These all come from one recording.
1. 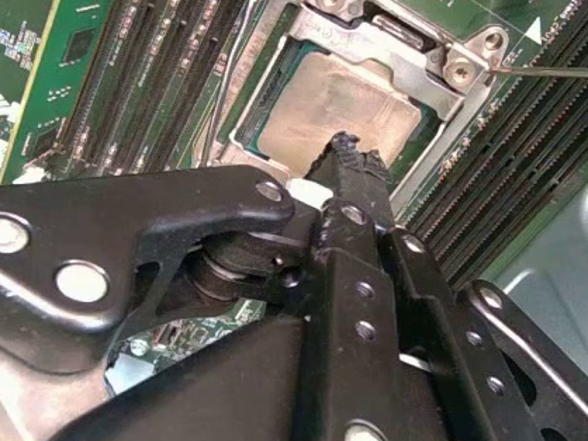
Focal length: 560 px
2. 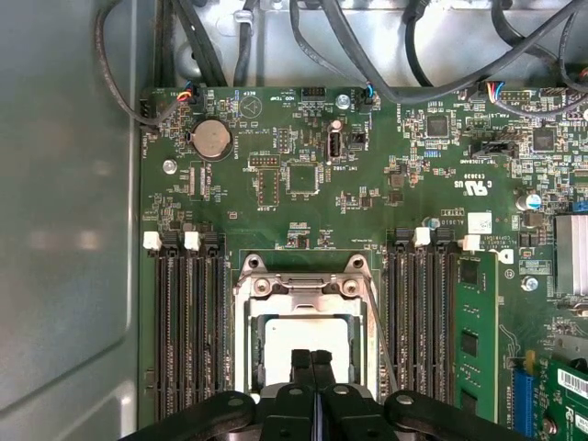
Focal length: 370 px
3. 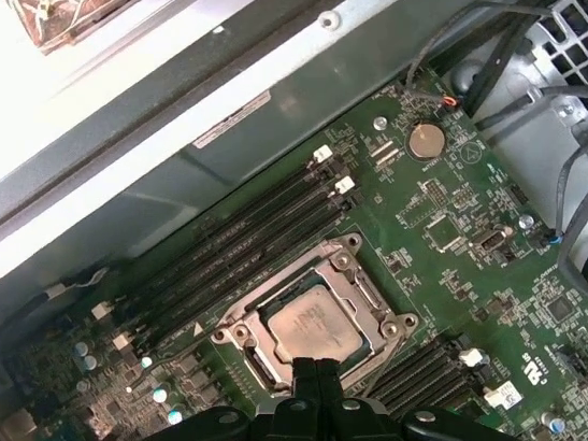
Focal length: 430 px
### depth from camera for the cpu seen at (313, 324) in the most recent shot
around 236 millimeters

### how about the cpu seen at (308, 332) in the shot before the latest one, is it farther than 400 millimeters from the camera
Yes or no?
no

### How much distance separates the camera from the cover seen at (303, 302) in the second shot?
around 189 millimeters

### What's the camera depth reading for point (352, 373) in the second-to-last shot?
around 189 millimeters

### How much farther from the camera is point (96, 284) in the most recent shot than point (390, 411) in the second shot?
134 millimeters

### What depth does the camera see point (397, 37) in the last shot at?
around 179 millimeters

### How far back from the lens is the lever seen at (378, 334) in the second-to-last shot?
around 193 millimeters

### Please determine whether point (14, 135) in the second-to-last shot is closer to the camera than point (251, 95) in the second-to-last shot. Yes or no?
yes

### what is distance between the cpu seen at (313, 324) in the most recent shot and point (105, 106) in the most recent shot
around 171 millimeters

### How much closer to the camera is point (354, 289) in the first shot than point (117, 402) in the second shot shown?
94 millimeters

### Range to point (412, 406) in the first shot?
around 82 millimeters

